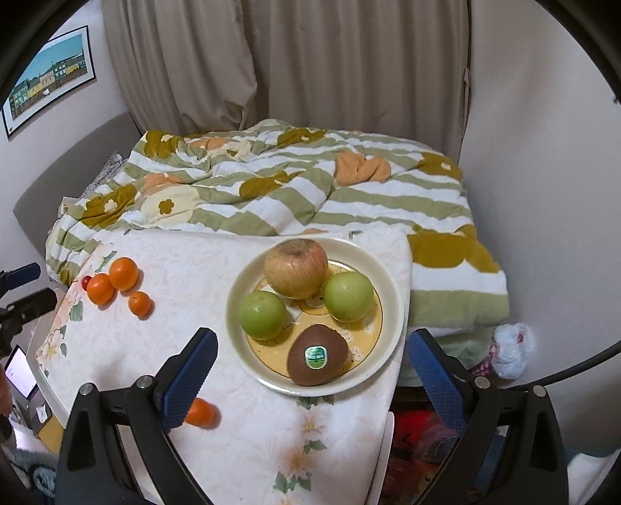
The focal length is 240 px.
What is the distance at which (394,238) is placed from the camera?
332 millimetres

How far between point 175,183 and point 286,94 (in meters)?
0.780

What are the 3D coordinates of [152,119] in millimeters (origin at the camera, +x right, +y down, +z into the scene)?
(-1109, -1025, 1157)

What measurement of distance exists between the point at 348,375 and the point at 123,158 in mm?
1814

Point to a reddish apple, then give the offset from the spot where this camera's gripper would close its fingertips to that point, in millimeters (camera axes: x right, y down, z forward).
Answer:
[296,267], offset (-16, -34, 112)

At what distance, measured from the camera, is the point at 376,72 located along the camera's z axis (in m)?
0.882

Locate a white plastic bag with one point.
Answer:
(510,349)

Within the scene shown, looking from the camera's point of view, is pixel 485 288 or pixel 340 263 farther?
pixel 485 288

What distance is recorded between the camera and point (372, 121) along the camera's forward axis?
112.3cm

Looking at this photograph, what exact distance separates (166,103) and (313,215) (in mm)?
1382

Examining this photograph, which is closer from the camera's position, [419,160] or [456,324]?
[456,324]

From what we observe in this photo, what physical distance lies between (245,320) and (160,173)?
1.002 metres

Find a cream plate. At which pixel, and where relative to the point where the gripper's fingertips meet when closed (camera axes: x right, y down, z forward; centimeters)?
(393, 295), offset (9.1, -0.4, 12.3)

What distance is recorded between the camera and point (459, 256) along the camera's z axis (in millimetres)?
417

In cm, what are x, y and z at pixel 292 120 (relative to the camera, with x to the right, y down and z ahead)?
(-10.7, -85.8, 122.1)

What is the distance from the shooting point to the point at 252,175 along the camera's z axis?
0.807 metres

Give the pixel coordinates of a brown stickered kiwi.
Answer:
(316, 355)

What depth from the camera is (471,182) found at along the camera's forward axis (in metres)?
0.877

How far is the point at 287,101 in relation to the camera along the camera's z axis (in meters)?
1.117

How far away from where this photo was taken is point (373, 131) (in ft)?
3.827

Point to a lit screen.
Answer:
[19,375]

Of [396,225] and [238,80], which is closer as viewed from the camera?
[396,225]
